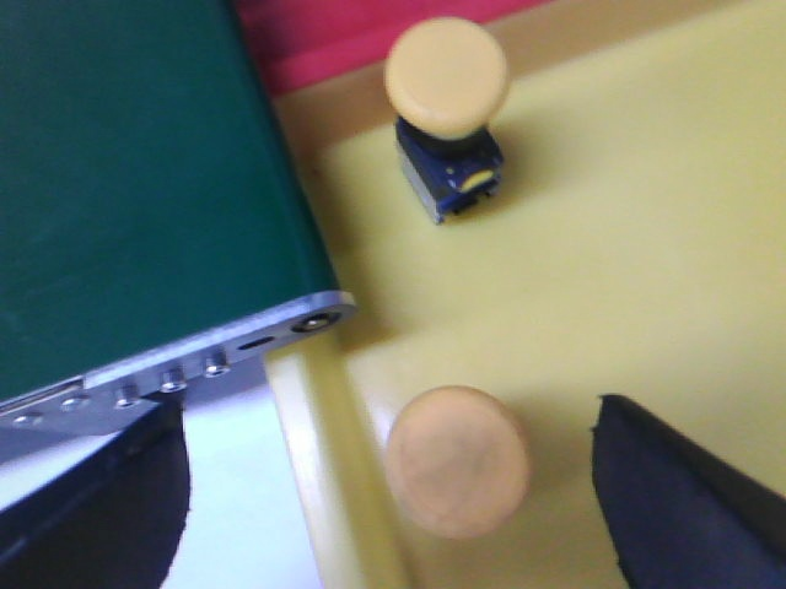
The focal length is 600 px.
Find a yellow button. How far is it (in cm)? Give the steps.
Pixel: (446, 68)
Opposite edges: (399, 37), (493, 113)
Apparent span = √((493 − 399)² + (113 − 37)²) = 121 px
Real span ≈ 3.8 cm
Depth = focal length × real span ÷ apparent span = 600 × 3.8 ÷ 121 = 18.8 cm
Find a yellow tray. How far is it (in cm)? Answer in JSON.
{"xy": [620, 269], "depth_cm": 24.3}
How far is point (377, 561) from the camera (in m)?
0.206
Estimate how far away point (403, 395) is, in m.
0.237
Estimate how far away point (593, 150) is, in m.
0.258
